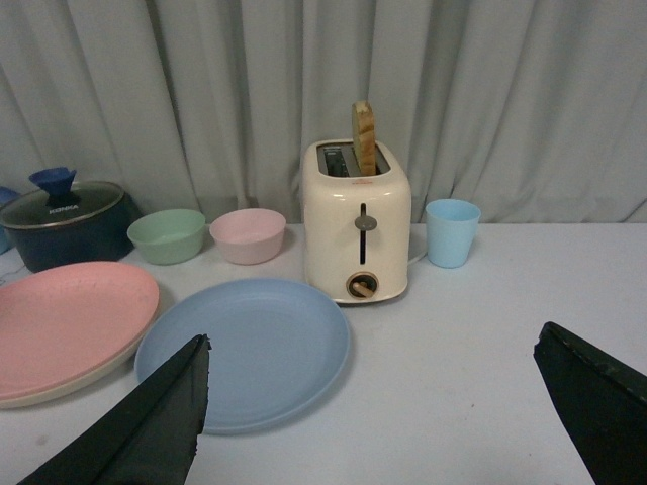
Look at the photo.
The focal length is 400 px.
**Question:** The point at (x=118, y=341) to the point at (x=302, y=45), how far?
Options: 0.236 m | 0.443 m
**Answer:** 0.443 m

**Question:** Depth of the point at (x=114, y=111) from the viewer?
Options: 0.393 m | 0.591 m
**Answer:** 0.591 m

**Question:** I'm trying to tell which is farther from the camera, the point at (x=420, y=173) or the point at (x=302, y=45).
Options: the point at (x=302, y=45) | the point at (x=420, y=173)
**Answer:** the point at (x=420, y=173)

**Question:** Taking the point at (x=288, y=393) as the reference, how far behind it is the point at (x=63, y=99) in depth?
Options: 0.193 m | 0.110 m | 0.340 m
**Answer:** 0.193 m

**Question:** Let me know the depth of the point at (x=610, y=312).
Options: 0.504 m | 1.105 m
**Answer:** 0.504 m

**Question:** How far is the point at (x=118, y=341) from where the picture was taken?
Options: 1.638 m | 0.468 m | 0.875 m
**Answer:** 0.468 m

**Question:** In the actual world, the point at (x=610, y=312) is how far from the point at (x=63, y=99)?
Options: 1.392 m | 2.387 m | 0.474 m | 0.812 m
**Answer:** 0.812 m

